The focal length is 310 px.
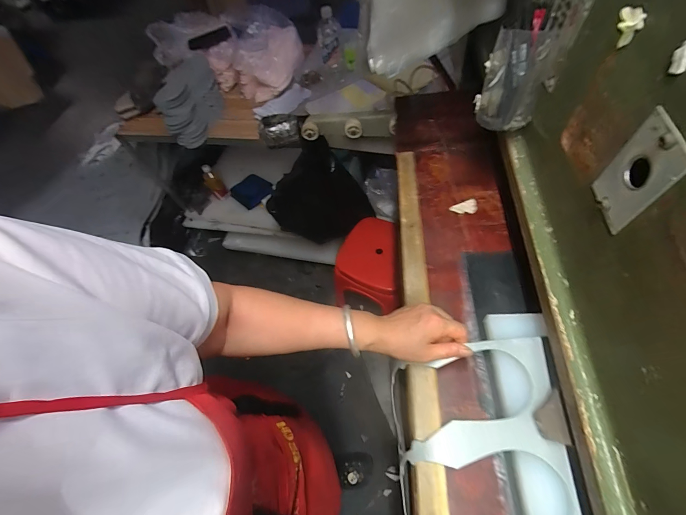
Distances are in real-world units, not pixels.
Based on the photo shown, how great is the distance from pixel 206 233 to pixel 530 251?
1.476 metres

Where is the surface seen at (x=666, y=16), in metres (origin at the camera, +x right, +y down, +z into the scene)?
(0.244, -0.182, 0.233)

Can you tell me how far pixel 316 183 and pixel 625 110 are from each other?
78.8 cm

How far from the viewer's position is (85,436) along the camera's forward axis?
172 mm

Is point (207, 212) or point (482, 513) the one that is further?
point (207, 212)

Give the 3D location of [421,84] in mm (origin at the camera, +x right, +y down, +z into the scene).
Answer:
(259, -572, 1018)

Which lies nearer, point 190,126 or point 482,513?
point 482,513

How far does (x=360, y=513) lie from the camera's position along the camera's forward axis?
39.46 inches

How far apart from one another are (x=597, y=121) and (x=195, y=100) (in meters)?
1.086

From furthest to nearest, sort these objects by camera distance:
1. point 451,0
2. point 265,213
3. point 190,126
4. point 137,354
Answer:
point 265,213, point 190,126, point 451,0, point 137,354

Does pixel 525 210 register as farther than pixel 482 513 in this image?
Yes

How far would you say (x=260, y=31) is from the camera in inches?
41.70

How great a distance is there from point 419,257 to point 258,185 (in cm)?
106.6

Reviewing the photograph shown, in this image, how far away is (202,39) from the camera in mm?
1067

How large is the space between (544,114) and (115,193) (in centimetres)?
162.8

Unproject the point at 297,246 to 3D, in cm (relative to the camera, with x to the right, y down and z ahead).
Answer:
(-20.9, -5.2, 142.9)

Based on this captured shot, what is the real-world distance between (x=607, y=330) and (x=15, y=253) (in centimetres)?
46.3

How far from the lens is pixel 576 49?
0.343m

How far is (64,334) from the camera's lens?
0.575 ft

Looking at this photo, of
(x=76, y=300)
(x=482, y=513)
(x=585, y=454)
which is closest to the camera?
(x=76, y=300)

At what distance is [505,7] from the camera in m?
0.509

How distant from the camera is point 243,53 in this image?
1.015m

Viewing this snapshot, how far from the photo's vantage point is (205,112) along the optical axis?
1.043 metres
